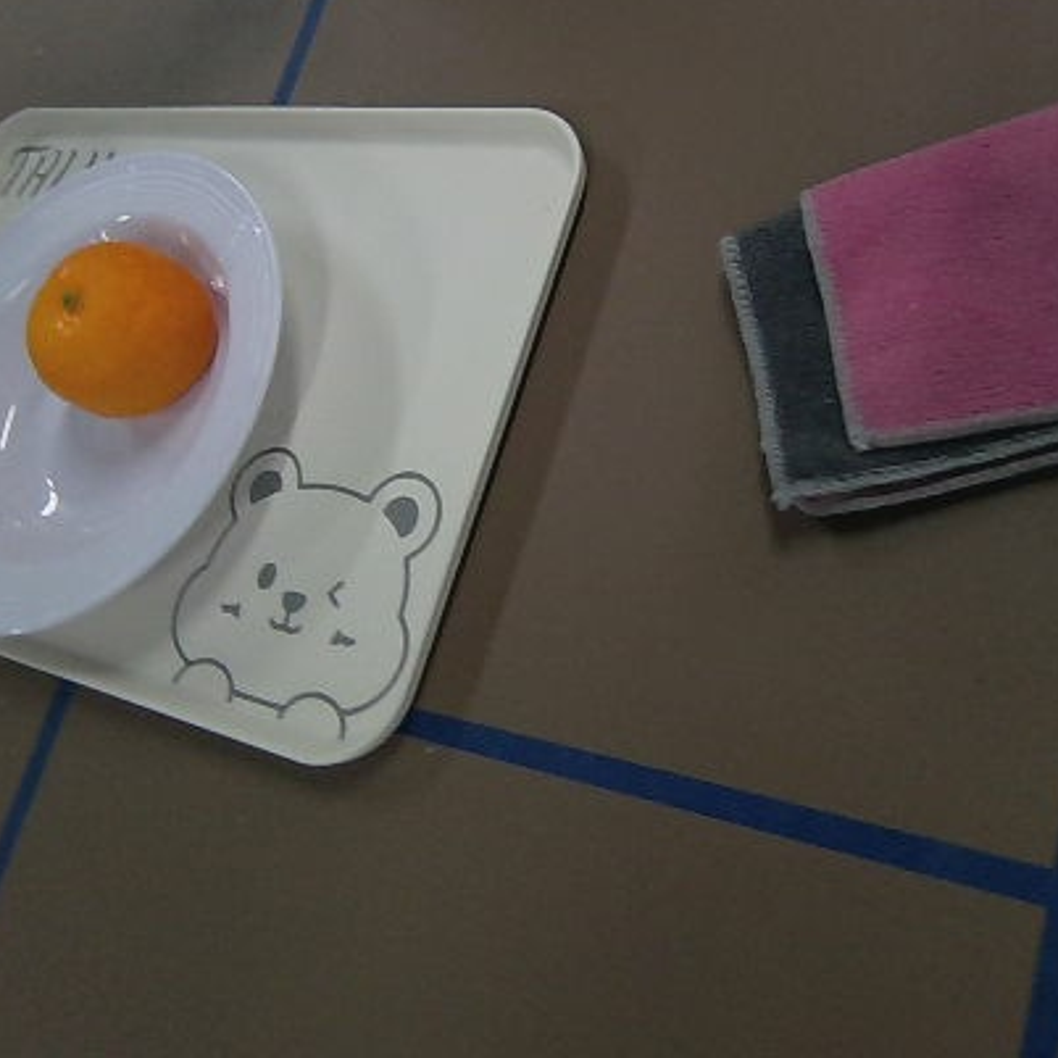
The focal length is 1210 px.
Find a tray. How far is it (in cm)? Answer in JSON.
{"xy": [280, 630], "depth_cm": 46.2}
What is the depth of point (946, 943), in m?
0.331
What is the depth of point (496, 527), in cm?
44.1
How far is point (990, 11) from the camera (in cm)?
42.9
